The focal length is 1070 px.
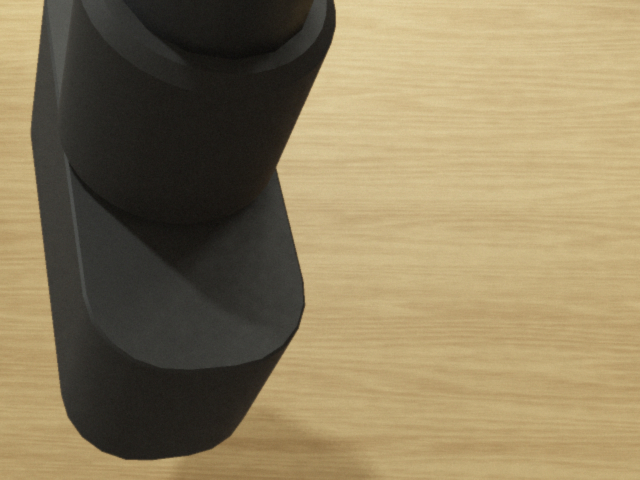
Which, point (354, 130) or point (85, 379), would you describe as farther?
point (354, 130)

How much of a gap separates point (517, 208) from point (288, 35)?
0.29 meters

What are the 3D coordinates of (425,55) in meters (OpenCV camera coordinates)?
(0.050, -0.087, 0.506)

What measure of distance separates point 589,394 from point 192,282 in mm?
265

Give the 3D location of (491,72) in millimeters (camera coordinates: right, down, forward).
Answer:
(80, -78, 502)

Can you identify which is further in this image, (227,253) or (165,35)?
(227,253)

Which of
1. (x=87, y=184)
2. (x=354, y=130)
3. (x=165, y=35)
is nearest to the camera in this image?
(x=165, y=35)

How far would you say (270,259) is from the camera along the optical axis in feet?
0.82

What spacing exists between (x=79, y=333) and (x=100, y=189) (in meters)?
0.03

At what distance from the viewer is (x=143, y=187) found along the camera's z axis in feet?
0.77

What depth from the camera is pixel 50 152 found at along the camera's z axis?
10.79 inches

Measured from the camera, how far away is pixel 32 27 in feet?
1.72

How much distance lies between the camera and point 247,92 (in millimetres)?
208

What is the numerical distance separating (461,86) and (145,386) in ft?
0.99

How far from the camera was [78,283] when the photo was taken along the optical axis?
239 millimetres

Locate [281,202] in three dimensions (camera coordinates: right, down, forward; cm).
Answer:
(-0.9, -0.9, 26.0)

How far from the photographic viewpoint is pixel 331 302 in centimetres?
47.6

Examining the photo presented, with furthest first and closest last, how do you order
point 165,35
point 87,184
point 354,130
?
point 354,130
point 87,184
point 165,35

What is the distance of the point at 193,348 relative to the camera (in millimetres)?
234

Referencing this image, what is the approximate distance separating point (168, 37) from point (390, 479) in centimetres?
29.1

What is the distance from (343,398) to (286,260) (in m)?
0.22

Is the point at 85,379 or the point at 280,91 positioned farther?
the point at 85,379

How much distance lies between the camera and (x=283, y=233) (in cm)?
25.6
